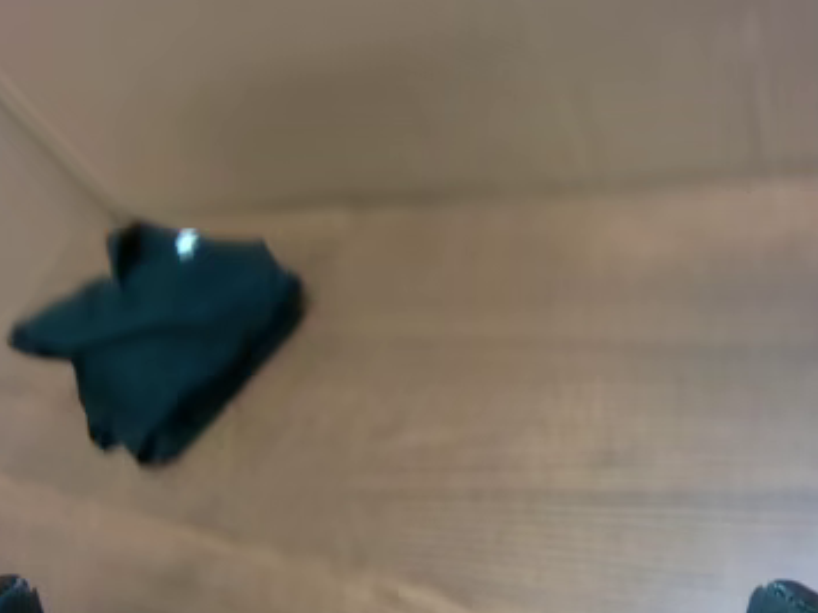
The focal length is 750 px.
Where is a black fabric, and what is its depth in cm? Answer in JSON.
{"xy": [171, 328], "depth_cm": 68.8}
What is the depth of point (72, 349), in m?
0.697
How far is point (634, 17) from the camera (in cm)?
51.9
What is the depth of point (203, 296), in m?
0.698
